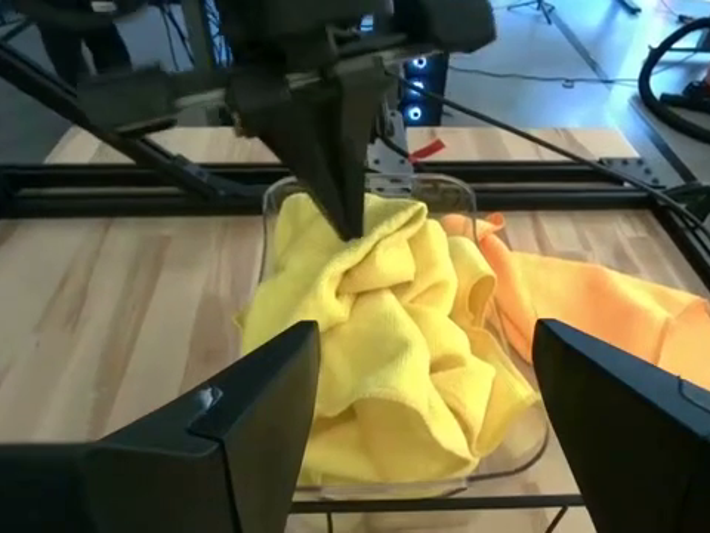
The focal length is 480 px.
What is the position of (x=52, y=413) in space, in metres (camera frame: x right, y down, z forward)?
(-0.220, 0.108, 0.370)

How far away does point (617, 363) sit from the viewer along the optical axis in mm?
78

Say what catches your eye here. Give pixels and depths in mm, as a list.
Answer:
- yellow towels [369,333]: 265 mm

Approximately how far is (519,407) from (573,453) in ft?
0.609

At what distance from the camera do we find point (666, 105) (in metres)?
2.375

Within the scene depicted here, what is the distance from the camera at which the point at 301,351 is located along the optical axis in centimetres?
8.9

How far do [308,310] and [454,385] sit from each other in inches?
3.59

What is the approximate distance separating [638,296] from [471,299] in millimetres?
169

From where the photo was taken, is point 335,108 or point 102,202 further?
point 102,202

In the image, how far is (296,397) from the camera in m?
0.087

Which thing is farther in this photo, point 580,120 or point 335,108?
point 580,120

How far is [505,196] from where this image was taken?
528mm

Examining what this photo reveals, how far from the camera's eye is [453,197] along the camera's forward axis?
0.394m

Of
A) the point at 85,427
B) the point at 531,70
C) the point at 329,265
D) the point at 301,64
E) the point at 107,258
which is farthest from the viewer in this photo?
the point at 531,70

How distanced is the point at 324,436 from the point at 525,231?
33.7cm

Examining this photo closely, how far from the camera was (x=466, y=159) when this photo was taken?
59.9 cm

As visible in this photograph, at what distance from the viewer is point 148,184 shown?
0.548 metres

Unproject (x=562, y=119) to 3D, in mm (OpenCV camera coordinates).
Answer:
(1028, -729, 2302)
